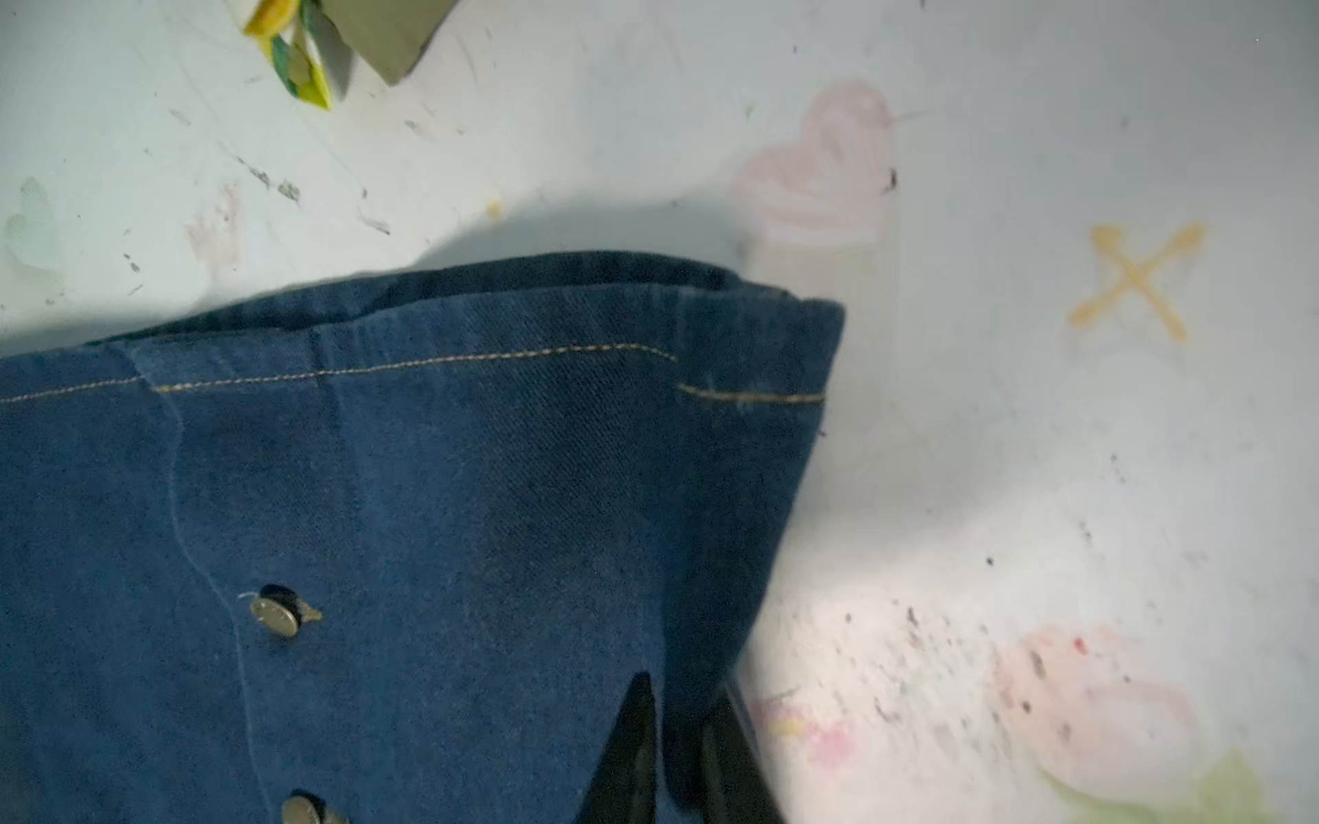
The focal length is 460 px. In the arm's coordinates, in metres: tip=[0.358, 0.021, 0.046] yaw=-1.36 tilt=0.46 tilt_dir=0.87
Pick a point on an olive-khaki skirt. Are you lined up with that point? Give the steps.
Olive-khaki skirt: pixel (389, 31)
Going straight down, the gripper lands at: (664, 687)
Offset right in the image ≈ -0.082 m
Offset up in the image ≈ 0.142 m
Image right, in the arm's axes = (cos(yaw), sin(yaw)) = (cos(-1.36), sin(-1.36)) = (0.209, -0.978)
Image up, in the arm's axes = (-sin(yaw), cos(yaw)) = (0.978, 0.209)
Move = offset right × image right + offset up × image up = -0.082 × (0.209, -0.978) + 0.142 × (0.978, 0.209) = (0.122, 0.110) m
Target = tip + move = (0.358, 0.021) + (0.122, 0.110) = (0.480, 0.131) m
Length of the move = √(0.122² + 0.110²) = 0.164 m
Lined up (within 0.02 m)? 0.164 ≥ 0.02, so no
